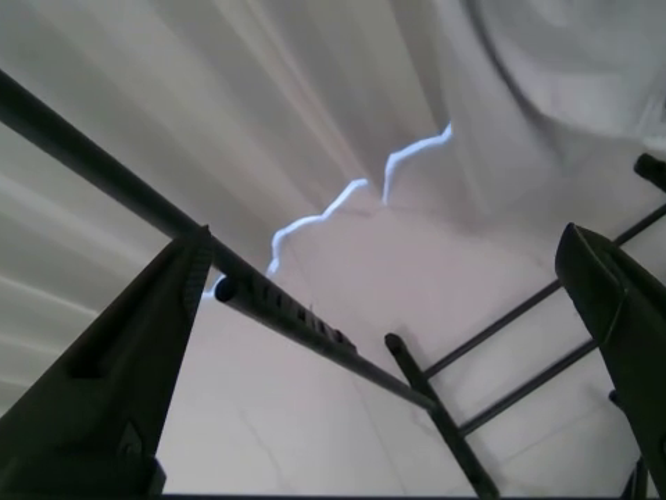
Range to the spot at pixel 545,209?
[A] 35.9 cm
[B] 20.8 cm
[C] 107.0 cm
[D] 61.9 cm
C
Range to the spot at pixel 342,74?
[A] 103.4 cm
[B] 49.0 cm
A
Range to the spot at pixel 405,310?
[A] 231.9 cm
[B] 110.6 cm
B
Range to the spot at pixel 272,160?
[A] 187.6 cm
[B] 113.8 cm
B
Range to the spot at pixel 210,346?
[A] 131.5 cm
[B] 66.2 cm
A
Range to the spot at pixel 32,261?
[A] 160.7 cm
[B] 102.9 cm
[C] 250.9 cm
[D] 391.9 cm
B
